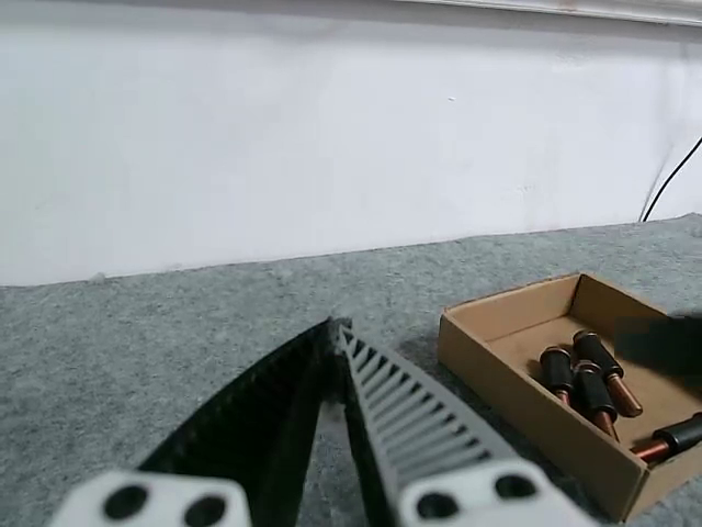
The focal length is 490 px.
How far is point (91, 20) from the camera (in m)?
0.36
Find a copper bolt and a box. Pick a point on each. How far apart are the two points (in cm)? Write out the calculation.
Copper bolt: pixel (627, 403), depth ~ 31.9 cm
Box: pixel (478, 350), depth ~ 31.7 cm
Difference in the image plane ~ 10.2 cm
Depth difference = 31.9 - 31.7 = 0.2 cm
Total distance = sqrt(difference in the image plane**2 + depth difference**2) = sqrt(10.2**2 + 0.2**2) = 10.2 cm
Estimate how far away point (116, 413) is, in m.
0.30
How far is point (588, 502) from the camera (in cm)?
25.9
